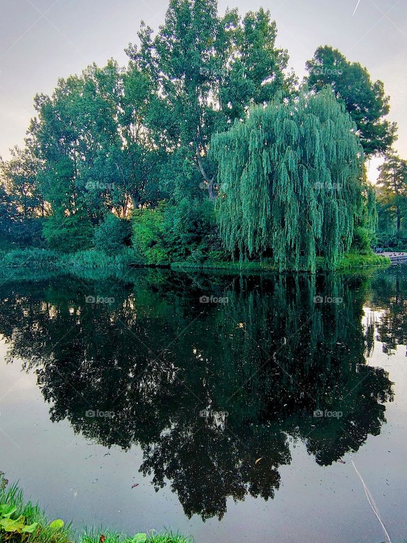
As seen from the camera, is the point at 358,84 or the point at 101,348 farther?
the point at 358,84

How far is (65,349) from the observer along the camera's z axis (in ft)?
21.0

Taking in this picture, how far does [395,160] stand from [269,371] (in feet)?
130

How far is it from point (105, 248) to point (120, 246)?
4.23ft

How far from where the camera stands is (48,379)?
5118 millimetres

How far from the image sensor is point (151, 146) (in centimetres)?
3096

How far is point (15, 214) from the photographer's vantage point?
38.1 m

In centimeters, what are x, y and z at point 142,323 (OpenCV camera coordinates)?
(-145, 124, 815)

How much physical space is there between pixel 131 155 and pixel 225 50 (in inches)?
468

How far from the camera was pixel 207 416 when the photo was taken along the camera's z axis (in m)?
3.92

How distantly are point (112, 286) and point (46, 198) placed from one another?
22.5 m

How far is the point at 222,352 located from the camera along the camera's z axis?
601 cm

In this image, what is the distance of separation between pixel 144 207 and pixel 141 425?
3130 centimetres

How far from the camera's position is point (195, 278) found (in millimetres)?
17725

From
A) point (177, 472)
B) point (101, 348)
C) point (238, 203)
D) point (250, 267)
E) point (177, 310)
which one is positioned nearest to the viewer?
point (177, 472)

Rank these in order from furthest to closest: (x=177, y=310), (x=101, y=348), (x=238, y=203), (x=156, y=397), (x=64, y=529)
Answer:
(x=238, y=203) > (x=177, y=310) > (x=101, y=348) > (x=156, y=397) > (x=64, y=529)

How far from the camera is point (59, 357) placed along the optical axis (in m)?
5.99

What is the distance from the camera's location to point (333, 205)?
14992 millimetres

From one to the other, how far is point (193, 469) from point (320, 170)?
1428 cm

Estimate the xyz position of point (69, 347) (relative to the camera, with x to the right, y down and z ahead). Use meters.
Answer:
(-2.56, 1.44, 6.53)

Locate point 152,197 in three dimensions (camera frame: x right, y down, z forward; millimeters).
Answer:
(-4960, -7167, 32881)

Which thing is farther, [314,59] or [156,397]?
[314,59]

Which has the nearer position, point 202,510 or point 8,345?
point 202,510
